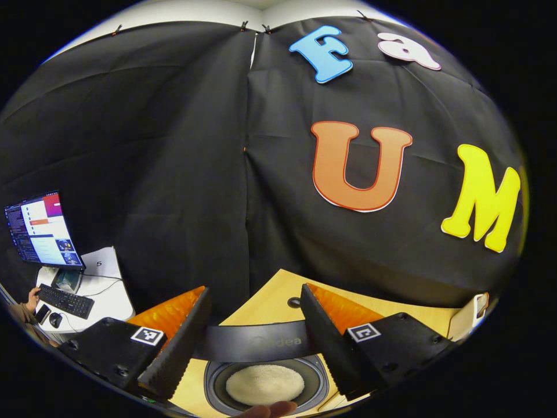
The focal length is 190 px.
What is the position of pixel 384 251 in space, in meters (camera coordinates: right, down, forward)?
(0.316, 0.138, 0.464)

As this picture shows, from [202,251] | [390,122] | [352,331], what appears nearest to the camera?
[352,331]

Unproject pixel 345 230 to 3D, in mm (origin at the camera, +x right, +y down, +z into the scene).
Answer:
(204, 73, 529)

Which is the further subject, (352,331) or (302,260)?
(302,260)

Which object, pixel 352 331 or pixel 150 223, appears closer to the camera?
pixel 352 331

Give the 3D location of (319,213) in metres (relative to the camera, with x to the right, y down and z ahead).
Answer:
(0.130, 0.017, 0.564)

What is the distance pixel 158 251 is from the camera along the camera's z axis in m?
0.640

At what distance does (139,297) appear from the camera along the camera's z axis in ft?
2.225

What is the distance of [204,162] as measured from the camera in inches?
23.27

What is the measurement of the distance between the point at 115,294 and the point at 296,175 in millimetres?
767

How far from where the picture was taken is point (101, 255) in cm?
51.8

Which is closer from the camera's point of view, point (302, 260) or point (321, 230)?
point (321, 230)

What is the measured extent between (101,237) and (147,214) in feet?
0.957

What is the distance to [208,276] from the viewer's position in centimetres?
76.5

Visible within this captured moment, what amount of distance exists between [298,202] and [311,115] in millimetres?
325

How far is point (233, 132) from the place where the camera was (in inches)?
23.41

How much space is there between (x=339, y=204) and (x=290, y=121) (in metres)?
0.333

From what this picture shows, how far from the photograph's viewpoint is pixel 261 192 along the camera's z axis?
0.669 meters

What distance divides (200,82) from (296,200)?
58.5cm

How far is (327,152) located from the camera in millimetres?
510

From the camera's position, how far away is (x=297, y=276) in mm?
638

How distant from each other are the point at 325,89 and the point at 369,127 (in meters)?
0.194

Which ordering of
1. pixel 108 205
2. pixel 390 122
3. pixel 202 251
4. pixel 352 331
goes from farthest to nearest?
1. pixel 202 251
2. pixel 108 205
3. pixel 390 122
4. pixel 352 331
